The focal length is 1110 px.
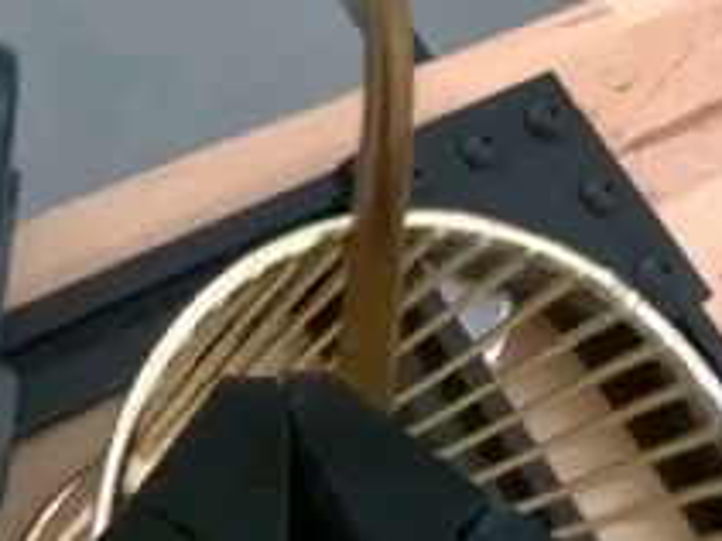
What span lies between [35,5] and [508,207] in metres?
1.149

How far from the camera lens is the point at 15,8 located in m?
1.266

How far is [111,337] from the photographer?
0.223 meters

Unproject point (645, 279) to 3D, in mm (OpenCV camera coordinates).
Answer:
(61, 1, 259)

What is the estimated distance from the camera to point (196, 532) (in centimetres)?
6.9

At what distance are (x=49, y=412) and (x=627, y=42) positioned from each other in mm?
202

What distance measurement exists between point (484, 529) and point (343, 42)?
138.1 centimetres

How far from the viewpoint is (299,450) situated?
8.8cm

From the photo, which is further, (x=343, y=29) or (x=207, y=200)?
(x=343, y=29)

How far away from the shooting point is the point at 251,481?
0.078m

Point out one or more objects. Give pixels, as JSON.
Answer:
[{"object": "gold wire holder", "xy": [473, 395]}]

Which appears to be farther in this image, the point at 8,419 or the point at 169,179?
the point at 169,179

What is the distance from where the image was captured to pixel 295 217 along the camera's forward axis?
0.245 metres

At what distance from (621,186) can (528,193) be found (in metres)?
0.025

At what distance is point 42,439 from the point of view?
8.44 inches

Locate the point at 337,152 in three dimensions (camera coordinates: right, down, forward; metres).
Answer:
(-0.007, -0.029, 0.269)

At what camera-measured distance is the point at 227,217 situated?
0.241 m
